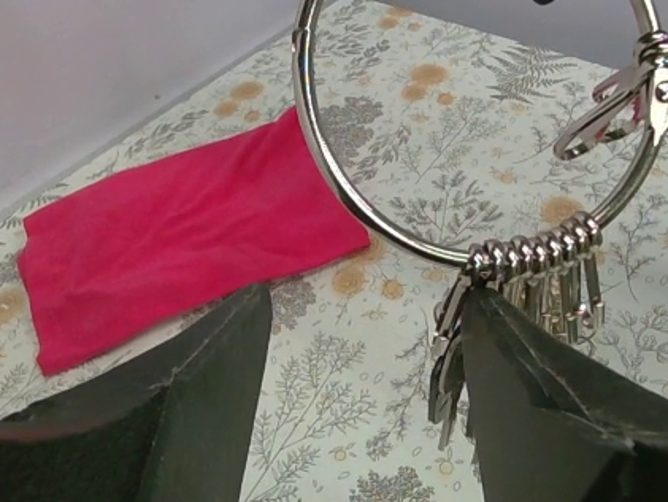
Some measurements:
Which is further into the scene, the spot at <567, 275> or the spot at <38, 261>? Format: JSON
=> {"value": "spot at <38, 261>"}
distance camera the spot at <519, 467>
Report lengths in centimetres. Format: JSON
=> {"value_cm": 9.8}
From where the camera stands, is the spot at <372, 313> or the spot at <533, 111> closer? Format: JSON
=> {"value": "spot at <372, 313>"}
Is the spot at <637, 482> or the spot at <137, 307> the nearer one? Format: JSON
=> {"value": "spot at <637, 482>"}
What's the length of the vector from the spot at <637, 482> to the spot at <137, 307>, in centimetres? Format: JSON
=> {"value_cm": 49.7}
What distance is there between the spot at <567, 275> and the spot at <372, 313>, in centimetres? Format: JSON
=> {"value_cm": 36.6}
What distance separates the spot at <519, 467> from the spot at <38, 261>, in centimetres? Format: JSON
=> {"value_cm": 53.9}
